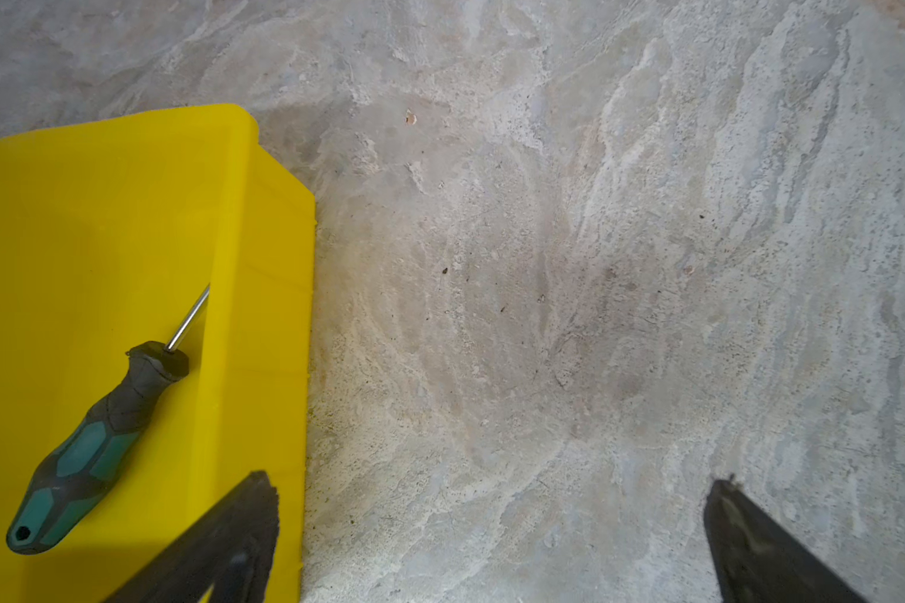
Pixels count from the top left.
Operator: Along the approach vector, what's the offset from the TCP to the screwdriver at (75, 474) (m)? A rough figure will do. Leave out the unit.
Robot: 0.08
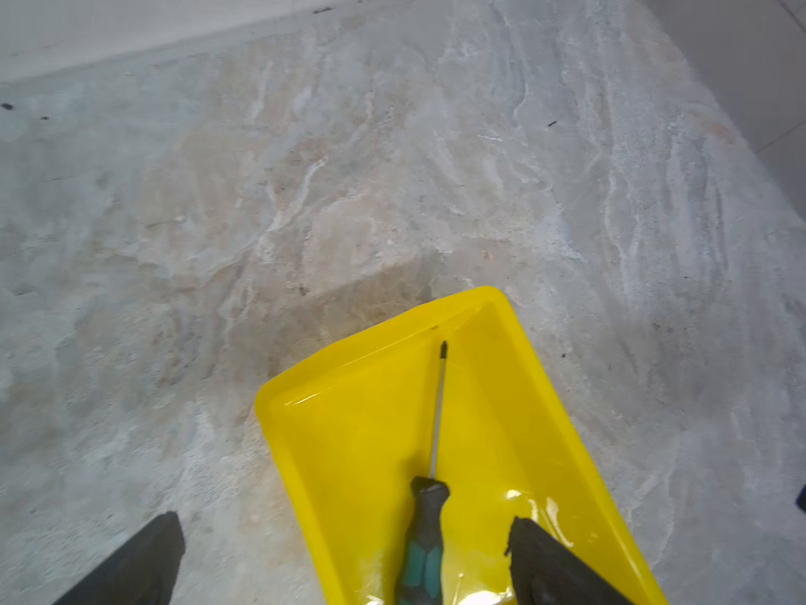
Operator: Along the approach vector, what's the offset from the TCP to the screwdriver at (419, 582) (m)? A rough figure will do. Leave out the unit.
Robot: 0.08
